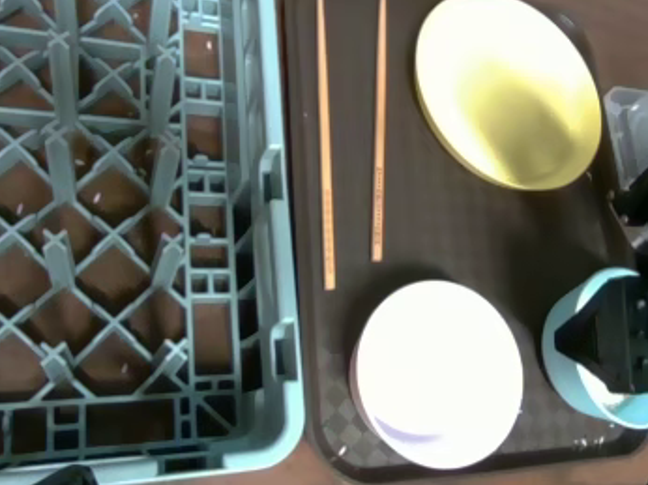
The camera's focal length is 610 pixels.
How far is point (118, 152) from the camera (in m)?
0.376
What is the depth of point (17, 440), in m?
0.323
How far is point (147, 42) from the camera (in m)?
0.401
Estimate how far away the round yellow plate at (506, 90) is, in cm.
51.8
